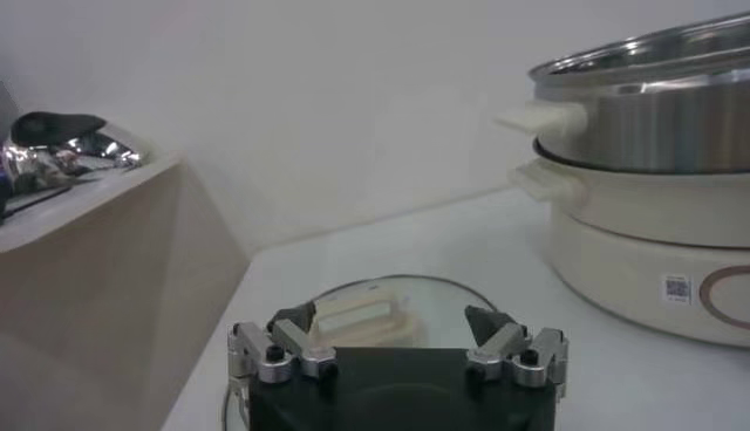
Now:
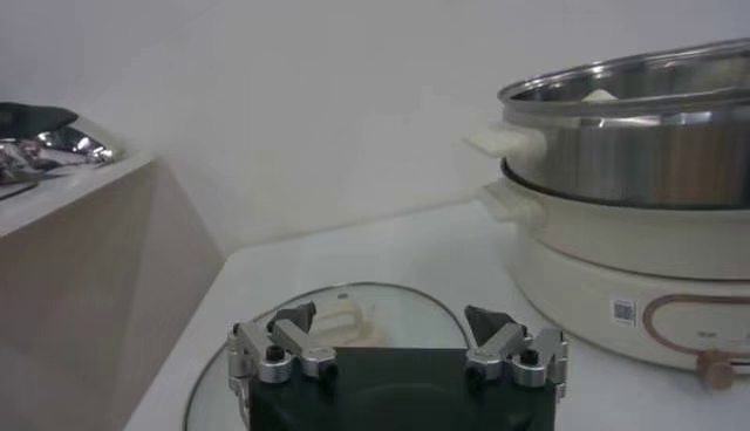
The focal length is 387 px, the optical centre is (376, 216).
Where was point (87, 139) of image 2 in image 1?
[115, 144]
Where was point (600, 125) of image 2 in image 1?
[642, 91]
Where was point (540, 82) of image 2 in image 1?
[571, 61]
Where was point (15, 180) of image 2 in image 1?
[48, 187]
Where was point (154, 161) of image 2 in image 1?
[179, 163]
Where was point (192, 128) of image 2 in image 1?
[215, 129]
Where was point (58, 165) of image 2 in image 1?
[88, 170]
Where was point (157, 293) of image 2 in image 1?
[184, 296]
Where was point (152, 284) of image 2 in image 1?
[180, 287]
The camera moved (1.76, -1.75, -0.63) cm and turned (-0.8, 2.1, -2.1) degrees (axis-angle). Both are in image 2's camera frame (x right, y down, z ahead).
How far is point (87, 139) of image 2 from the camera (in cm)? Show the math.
In image 1: (115, 144)
Lens distortion: small
Without the rotation = (115, 144) rotated by (0.8, -2.1, 2.1) degrees = (96, 126)
Parallax in y = 126 - 139 = -13 px
Pixels from centre = 126 - 216 = -90 px
Depth = (focal length · move down - pixels from centre · move ahead) / parallax = (387 · (-1.75) - (-90) · (-0.63)) / (-13) = (-677.25 - 56.7) / (-13) = -733.95 / (-13) = 56.5 cm
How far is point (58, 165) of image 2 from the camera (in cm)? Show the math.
In image 1: (88, 170)
Lens distortion: small
Without the rotation = (88, 170) rotated by (0.8, -2.1, 2.1) degrees = (67, 152)
Parallax in y = 152 - 165 = -13 px
Pixels from centre = 152 - 216 = -64 px
Depth = (focal length · move down - pixels from centre · move ahead) / parallax = (387 · (-1.75) - (-64) · (-0.63)) / (-13) = (-677.25 - 40.32) / (-13) = -717.57 / (-13) = 55.2 cm
